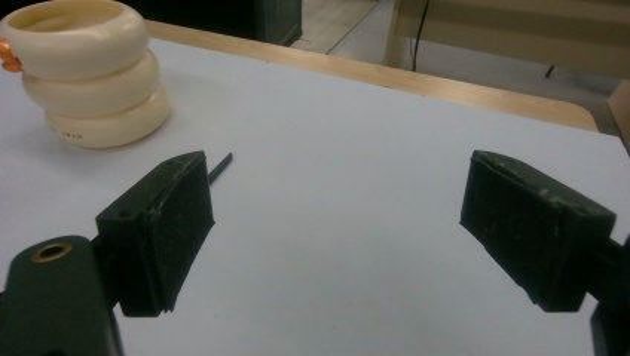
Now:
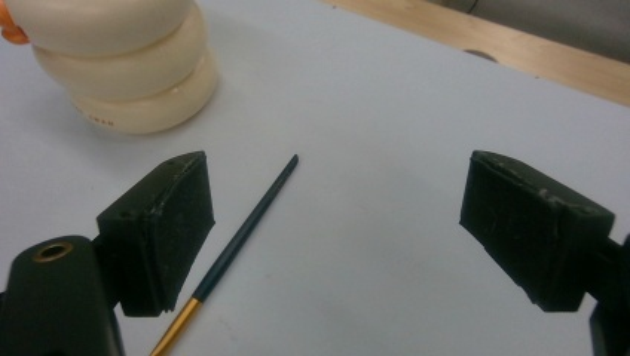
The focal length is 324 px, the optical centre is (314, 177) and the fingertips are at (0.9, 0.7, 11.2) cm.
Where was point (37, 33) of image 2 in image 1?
[29, 61]
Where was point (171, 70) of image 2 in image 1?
[130, 94]
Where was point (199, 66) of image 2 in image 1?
[154, 96]
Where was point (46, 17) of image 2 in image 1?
[37, 49]
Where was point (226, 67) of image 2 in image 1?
[177, 101]
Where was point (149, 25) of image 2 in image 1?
[113, 57]
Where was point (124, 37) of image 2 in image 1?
[93, 64]
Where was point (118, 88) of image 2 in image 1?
[87, 104]
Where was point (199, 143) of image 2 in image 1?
[154, 153]
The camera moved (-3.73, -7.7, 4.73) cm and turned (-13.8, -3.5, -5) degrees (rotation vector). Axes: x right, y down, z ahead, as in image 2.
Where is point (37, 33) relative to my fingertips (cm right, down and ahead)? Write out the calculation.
In image 1: (29, 61)
Lens distortion: small
Without the rotation = (29, 61) rotated by (13.8, 3.5, 5) degrees = (43, -55)
Parallax in y = -55 - 33 = -88 px
Pixels from centre = -55 - 177 = -232 px
Depth = (focal length * move down - pixels from centre * move ahead) / parallax = (324 * (-7.7) - (-232) * 4.73) / (-88) = (-2494.8 - (-1097.36)) / (-88) = -1397.44 / (-88) = 15.9 cm
Right of the camera = (x - centre x) * depth / focal length = (37 - 314) * 15.9 / 324 = -13.6 cm
Down from the camera = (y - centre y) * depth / focal length = (33 - 177) * 15.9 / 324 = -7.1 cm
Offset = (right, down, depth) - fingertips = (-13.6, -7.1, 15.9) - (0.9, 0.7, 11.2) = (-14.5, -7.8, 4.7) cm
Is that point where the fingertips would close? no
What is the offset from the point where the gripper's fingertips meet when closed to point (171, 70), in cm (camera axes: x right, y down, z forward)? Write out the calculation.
In image 1: (130, 94)
Lens distortion: small
Without the rotation = (130, 94) rotated by (13.8, 3.5, 5) degrees = (150, -9)
Parallax in y = -9 - 70 = -79 px
Pixels from centre = -9 - 177 = -186 px
Depth = (focal length * move down - pixels from centre * move ahead) / parallax = (324 * (-7.7) - (-186) * 4.73) / (-79) = (-2494.8 - (-879.78)) / (-79) = -1615.02 / (-79) = 20.4 cm
Right of the camera = (x - centre x) * depth / focal length = (171 - 314) * 20.4 / 324 = -9.0 cm
Down from the camera = (y - centre y) * depth / focal length = (70 - 177) * 20.4 / 324 = -6.7 cm
Offset = (right, down, depth) - fingertips = (-9.0, -6.7, 20.4) - (0.9, 0.7, 11.2) = (-9.9, -7.4, 9.2) cm
Is that point where the fingertips would close? no
